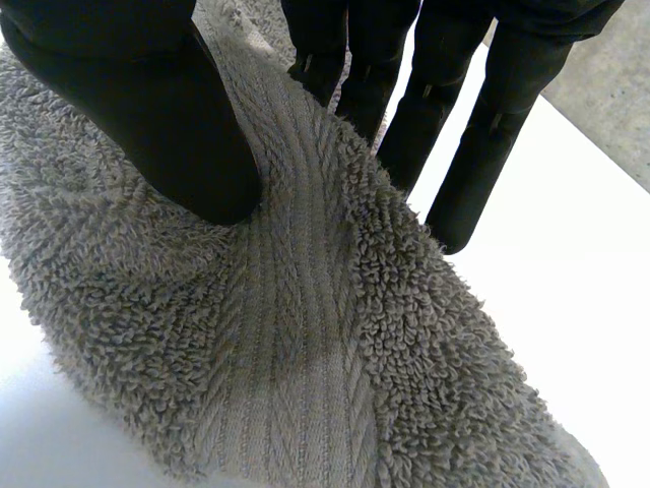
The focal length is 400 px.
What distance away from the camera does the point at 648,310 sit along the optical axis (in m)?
0.277

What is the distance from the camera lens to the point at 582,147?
1.690 feet

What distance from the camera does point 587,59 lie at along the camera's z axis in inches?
21.79

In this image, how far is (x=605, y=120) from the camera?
555 mm

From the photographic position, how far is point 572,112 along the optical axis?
582 mm

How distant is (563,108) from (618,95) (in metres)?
0.067

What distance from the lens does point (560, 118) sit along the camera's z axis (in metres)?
0.562

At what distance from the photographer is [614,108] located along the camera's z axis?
0.545 m

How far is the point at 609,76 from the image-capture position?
0.540m

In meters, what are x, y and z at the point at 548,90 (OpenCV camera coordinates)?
(0.341, -0.224, 0.595)

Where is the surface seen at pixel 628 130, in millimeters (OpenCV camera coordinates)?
(418, -150, 540)

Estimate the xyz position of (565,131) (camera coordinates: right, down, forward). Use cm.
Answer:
(32.1, -14.3, 52.2)

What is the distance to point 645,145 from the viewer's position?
531 mm
